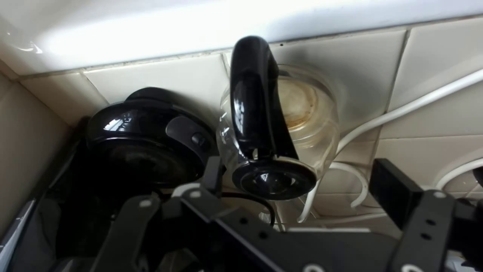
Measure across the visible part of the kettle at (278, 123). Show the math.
Actual span ~ 12.2 cm
Opposite edges: (261, 197), (293, 65)
Span in pixels = sqrt((293 - 261)**2 + (197 - 65)**2) = 136 px
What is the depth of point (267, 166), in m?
0.215
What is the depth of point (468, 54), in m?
0.233
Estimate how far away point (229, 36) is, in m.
0.239
